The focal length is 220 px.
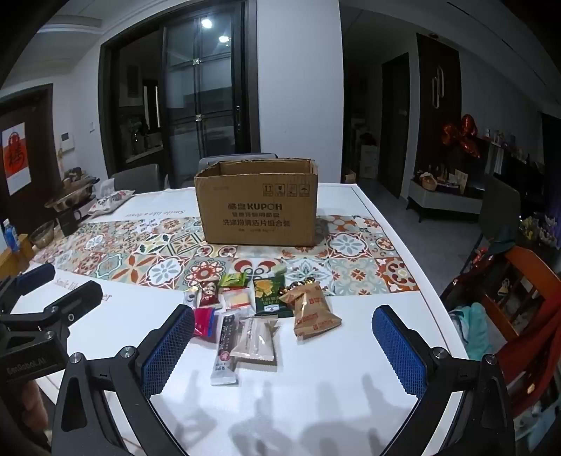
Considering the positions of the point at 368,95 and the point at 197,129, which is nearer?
the point at 197,129

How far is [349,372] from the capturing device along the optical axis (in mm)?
215

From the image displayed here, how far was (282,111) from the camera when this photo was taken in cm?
132.4

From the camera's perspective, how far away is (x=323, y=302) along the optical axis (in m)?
0.28

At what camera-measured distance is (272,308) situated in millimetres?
291

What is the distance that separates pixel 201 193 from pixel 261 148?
1236 mm

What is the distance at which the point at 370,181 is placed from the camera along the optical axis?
11.091ft

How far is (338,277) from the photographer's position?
36.1cm

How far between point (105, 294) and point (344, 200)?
693 millimetres

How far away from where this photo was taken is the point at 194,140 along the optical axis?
153.7 centimetres

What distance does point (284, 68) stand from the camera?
114.2 cm

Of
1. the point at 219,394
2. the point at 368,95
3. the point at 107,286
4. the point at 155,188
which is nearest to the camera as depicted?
the point at 219,394

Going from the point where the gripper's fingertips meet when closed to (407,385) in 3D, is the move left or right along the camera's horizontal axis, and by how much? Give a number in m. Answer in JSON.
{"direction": "right", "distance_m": 0.049}

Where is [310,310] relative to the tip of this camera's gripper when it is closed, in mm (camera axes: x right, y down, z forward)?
(33, 50, 133)

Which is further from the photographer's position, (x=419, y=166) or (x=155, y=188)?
(x=419, y=166)

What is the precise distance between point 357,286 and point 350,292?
0.068ft

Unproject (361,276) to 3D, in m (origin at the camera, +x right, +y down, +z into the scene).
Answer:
(0.136, 0.061, 0.360)

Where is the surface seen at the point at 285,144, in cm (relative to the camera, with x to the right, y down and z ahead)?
(1.2, -70.3, 145.5)

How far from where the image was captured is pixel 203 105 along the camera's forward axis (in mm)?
1381

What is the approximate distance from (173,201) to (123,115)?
2707mm

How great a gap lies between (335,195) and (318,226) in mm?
238

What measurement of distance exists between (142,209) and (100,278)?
40.3cm

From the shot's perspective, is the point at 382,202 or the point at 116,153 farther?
the point at 382,202

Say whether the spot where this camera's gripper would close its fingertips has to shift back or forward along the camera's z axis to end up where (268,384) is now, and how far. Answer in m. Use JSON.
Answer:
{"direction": "forward", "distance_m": 0.079}

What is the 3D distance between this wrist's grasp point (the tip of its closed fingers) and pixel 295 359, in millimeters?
153

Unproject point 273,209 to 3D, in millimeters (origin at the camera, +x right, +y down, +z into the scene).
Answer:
(-20, -60, 398)

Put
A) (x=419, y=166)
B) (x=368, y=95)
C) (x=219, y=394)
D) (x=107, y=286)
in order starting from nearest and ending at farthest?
(x=219, y=394) < (x=107, y=286) < (x=419, y=166) < (x=368, y=95)
